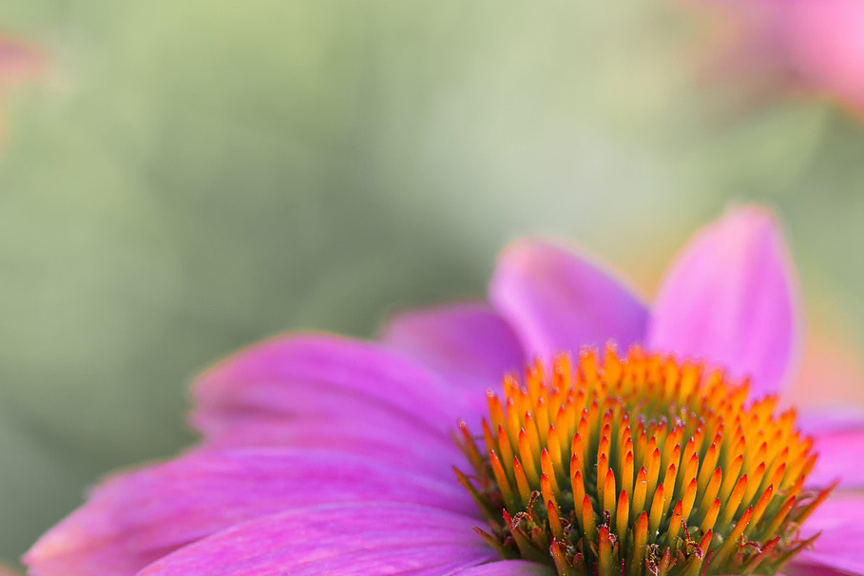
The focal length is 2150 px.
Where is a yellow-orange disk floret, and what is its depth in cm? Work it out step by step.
Position in the image: (641, 473)
Edges: (466, 451), (827, 491)
Size in pixels = sqrt((827 - 466)^2 + (491 - 451)^2) = 363 px
True size ≈ 3.1 cm
Distance = focal length * true size / size in pixels = 2150 * 3.1 / 363 = 18.4 cm
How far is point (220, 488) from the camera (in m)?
0.181
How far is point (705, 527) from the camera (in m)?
0.184
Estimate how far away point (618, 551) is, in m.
0.180
